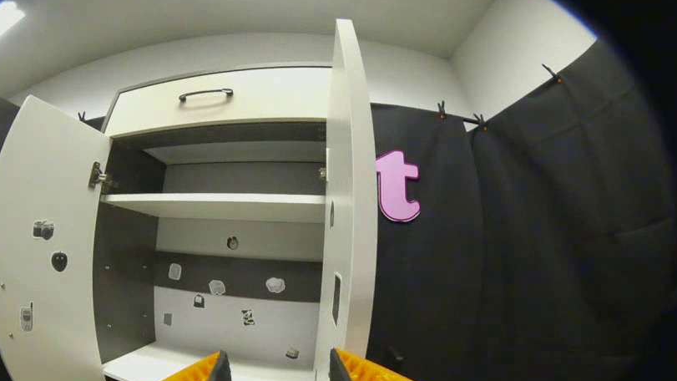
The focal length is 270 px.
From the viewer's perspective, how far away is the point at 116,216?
0.477 m

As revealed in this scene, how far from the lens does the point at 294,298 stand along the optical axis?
0.681 m

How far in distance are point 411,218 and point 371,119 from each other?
83.6cm

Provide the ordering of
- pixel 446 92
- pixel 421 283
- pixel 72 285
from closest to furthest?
pixel 72 285
pixel 421 283
pixel 446 92

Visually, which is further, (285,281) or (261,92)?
(285,281)

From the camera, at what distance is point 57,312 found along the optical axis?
0.720 ft

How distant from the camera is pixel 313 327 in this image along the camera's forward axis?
658 mm

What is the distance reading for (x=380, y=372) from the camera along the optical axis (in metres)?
0.103

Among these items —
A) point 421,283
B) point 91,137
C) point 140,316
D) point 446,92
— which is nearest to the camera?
point 91,137

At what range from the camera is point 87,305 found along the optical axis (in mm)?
316

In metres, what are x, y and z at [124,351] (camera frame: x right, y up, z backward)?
(-0.550, -0.478, -0.415)

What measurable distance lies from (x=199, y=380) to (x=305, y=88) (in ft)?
1.765

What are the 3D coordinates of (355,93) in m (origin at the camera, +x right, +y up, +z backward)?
(0.016, 0.082, -0.191)

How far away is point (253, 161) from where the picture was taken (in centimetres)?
74.8

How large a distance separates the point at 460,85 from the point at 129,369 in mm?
2491

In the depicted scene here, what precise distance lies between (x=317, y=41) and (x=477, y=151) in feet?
4.770

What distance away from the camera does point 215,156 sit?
0.691 m

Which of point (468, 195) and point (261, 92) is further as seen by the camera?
point (468, 195)

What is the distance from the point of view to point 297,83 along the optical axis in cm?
51.0

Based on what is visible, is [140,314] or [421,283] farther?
[421,283]

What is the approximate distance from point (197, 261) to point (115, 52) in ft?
7.734

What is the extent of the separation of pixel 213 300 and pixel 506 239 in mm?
1053

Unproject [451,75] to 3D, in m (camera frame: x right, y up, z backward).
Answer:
(0.942, 1.045, -1.822)
